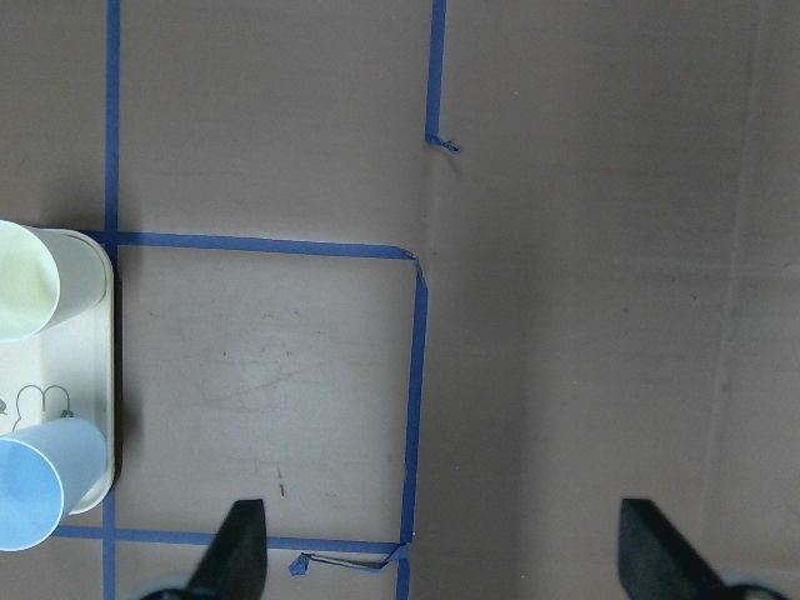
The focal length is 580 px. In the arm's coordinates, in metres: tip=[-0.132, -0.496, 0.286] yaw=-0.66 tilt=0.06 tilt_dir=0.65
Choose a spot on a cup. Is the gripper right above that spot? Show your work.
Cup: pixel (54, 461)
Where the gripper would land: (416, 355)
Error right in the image ≈ -0.241 m
Error up in the image ≈ -0.054 m
Image right, in the arm's axes = (cos(yaw), sin(yaw)) = (cos(-0.66), sin(-0.66)) = (0.790, -0.613)
Image up, in the arm's axes = (-sin(yaw), cos(yaw)) = (0.613, 0.790)
Move = error right · image right + error up · image up = -0.241 · (0.790, -0.613) + (-0.054) · (0.613, 0.790) = (-0.223, 0.105) m
Goal = tip + move = (-0.132, -0.496) + (-0.223, 0.105) = (-0.355, -0.391) m
Distance to move = √((-0.223)² + 0.105²) = 0.246 m
Lined up (within 0.02 m)? 0.246 ≥ 0.02, so no
